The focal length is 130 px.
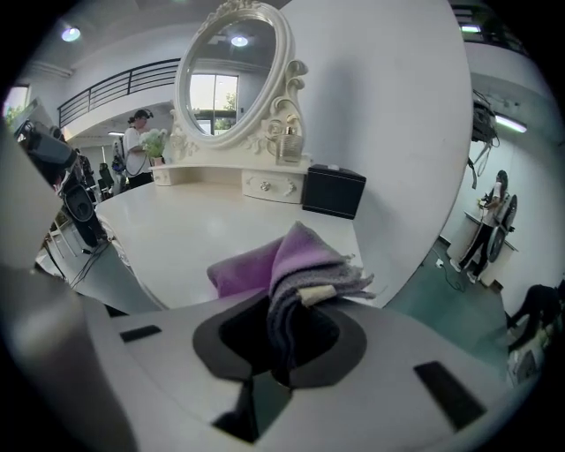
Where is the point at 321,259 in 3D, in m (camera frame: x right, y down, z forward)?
(0.027, 0.024, 0.084)

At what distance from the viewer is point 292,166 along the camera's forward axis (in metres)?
0.310

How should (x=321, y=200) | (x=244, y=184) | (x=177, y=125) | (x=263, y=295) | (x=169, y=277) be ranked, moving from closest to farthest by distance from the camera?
(x=263, y=295), (x=169, y=277), (x=321, y=200), (x=244, y=184), (x=177, y=125)

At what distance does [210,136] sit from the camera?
1.398 feet

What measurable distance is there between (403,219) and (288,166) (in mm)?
350

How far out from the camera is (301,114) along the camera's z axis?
1.032ft

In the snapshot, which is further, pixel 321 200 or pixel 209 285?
pixel 321 200

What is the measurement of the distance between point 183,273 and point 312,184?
276 mm

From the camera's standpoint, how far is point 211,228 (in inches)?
9.05

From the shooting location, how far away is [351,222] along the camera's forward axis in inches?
10.72

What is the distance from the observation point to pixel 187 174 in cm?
52.7

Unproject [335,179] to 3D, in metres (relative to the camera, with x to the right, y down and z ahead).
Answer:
(0.110, -0.091, 0.255)

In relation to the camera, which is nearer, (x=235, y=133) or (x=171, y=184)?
(x=235, y=133)

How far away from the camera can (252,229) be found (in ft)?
0.764

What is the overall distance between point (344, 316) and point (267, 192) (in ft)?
1.026

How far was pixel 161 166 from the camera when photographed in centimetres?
42.1

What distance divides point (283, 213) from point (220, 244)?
15.2 cm
